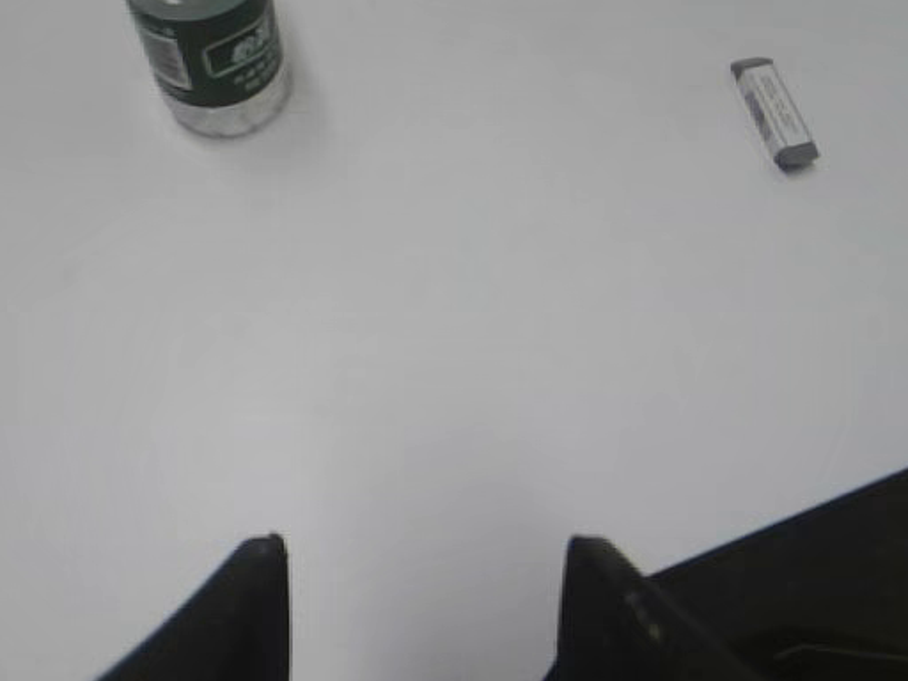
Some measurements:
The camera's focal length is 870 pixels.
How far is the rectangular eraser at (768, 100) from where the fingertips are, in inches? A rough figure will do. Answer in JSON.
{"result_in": 14}
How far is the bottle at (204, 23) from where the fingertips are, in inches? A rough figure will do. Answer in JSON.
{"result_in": 11}
